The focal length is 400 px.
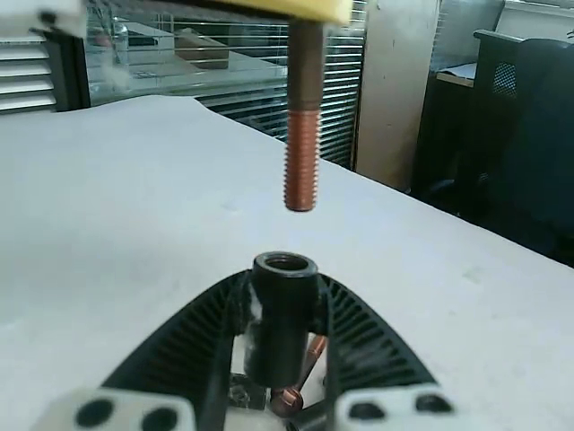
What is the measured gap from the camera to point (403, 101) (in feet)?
5.359

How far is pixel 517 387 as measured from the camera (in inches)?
10.77

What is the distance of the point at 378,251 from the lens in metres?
0.394

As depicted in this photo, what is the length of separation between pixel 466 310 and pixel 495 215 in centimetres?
27.7

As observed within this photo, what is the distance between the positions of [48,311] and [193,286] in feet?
0.319

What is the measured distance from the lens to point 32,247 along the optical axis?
13.12 inches

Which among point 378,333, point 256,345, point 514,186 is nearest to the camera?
point 378,333

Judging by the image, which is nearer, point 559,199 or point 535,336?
point 535,336

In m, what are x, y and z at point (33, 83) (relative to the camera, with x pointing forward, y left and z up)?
(0.663, 0.429, 0.216)

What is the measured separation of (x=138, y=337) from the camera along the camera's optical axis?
0.267 meters

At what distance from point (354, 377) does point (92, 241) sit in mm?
325

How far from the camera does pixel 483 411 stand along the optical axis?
0.253 metres

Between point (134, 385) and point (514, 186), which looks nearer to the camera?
point (134, 385)

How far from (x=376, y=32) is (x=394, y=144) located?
49.1 cm

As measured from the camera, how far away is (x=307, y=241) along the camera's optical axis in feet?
1.295

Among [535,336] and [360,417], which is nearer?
[360,417]

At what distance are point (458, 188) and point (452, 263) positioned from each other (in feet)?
1.054

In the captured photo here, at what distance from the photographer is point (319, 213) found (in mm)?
446

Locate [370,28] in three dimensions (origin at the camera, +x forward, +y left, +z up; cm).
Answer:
(135.7, -25.4, 62.7)

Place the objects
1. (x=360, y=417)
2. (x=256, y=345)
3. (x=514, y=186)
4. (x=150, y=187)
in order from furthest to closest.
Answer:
(x=514, y=186), (x=150, y=187), (x=256, y=345), (x=360, y=417)

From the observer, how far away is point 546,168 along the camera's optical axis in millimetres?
511

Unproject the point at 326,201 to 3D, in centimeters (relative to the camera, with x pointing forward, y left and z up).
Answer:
(47.2, -3.6, 1.7)

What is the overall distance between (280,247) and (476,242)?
8.48 inches
